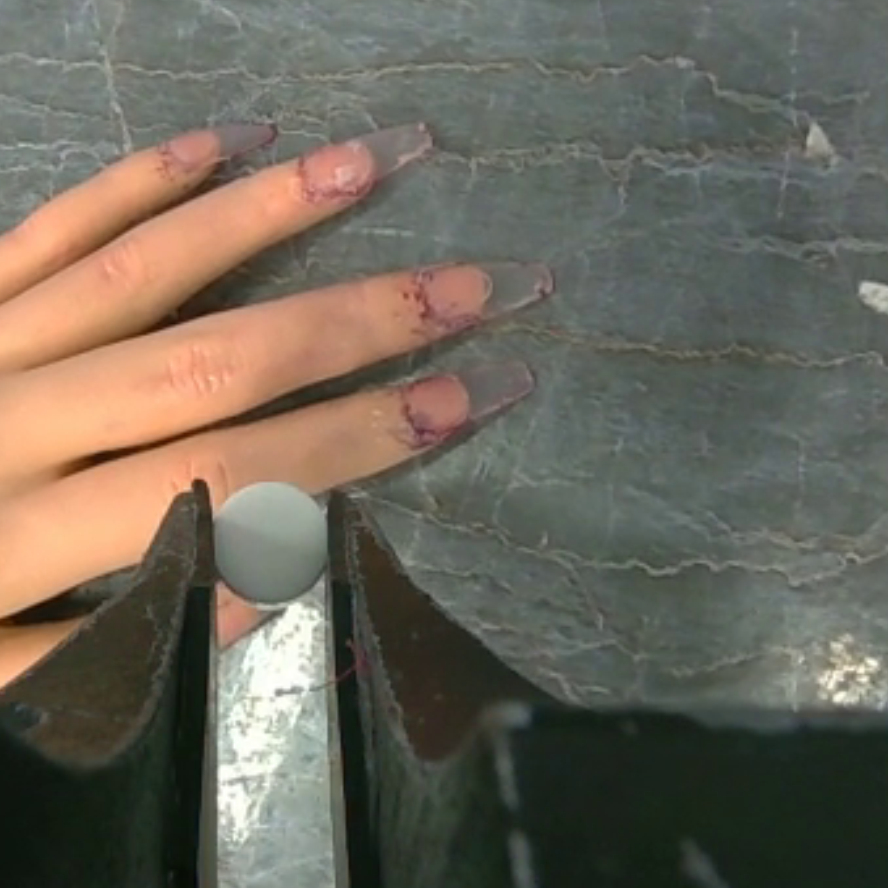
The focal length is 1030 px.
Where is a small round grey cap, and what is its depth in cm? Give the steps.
Pixel: (273, 527)
Edge pixels: (271, 483), (271, 606)
Size in pixels = 606 - 483 = 123 px
Real size ≈ 1.6 cm
Distance = focal length · real size / size in pixels = 1030 · 1.6 / 123 = 13.4 cm
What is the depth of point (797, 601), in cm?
16.0
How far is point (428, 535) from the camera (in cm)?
18.2
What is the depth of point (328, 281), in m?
0.192
